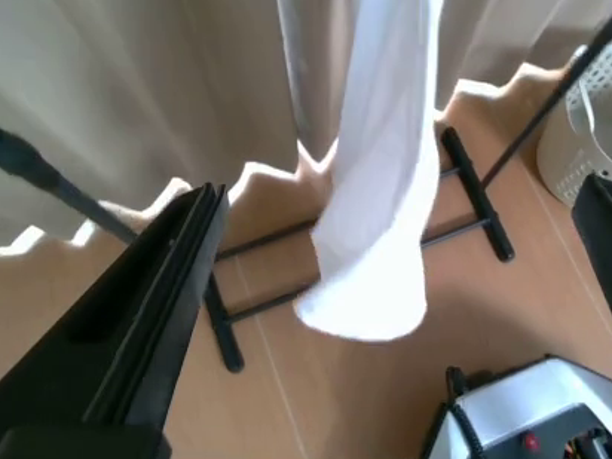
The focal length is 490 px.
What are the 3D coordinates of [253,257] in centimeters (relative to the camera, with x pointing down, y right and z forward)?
(7.2, -13.4, 129.3)

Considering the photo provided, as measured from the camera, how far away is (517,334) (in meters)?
1.185

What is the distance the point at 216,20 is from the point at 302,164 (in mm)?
616

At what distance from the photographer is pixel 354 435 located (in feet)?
3.780

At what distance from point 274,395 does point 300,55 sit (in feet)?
2.571

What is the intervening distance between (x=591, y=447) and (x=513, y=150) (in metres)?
0.641

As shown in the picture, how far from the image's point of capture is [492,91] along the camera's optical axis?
1391 mm

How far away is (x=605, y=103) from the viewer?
126.5cm

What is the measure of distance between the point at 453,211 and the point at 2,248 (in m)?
1.192

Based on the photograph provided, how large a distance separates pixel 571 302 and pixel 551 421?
1.329ft

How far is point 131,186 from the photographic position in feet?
3.975

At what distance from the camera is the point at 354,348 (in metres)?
1.206

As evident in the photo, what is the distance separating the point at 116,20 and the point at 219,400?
867 mm

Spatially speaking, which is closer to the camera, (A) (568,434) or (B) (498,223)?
(A) (568,434)

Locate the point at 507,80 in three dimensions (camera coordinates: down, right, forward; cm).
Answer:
(-43.0, 58.0, 132.8)

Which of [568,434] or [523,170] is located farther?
[523,170]

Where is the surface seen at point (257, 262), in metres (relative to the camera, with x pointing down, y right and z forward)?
(0.083, -0.122, 1.290)

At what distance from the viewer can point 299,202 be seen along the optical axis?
133.0cm

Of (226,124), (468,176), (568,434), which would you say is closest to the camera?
(568,434)

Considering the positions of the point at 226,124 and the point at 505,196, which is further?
the point at 505,196

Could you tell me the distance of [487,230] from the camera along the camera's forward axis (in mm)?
1253

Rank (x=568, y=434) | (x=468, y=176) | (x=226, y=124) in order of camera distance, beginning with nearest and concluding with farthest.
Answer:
(x=568, y=434) < (x=226, y=124) < (x=468, y=176)

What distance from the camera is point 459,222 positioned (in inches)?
50.36
